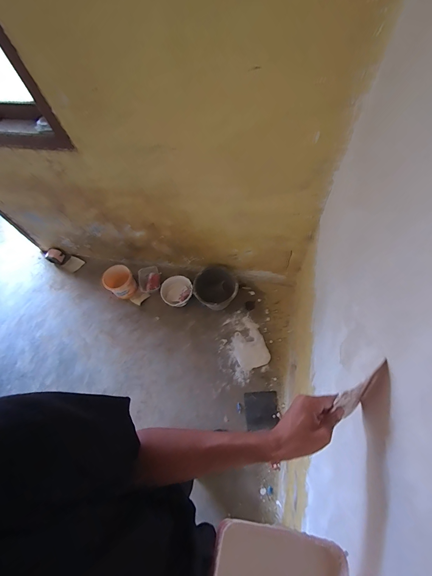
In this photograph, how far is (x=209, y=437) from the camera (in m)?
0.434

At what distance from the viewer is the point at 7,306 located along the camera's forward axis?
1.819 meters

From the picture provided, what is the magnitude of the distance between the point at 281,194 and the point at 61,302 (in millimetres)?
1495

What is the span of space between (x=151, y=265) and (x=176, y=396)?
819 mm

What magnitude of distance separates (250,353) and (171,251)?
72.9 cm

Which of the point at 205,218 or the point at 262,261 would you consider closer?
the point at 205,218

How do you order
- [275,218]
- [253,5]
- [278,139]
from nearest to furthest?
[253,5], [278,139], [275,218]

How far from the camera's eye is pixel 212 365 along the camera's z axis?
152.7 cm

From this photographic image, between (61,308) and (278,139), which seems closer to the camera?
(278,139)

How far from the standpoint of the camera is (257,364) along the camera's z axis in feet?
4.870

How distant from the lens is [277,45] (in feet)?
2.270

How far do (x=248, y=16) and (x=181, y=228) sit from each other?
85.7 cm

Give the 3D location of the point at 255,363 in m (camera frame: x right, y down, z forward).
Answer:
(0.209, 0.402, 1.487)

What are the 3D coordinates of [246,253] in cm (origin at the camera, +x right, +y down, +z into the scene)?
(16.1, -18.5, 149.2)

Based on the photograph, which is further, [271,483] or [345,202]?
[271,483]

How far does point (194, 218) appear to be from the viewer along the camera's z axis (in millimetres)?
1294

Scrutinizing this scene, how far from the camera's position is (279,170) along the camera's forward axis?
1.002 meters

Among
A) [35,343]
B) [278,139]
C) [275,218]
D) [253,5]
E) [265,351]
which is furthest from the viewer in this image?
[35,343]

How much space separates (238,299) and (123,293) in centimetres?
70.9

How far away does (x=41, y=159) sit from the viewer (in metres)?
1.215

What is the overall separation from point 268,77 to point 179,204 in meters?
0.617

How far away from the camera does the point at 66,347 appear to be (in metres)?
1.628

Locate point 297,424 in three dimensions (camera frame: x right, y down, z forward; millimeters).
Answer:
(120, 202, 412)
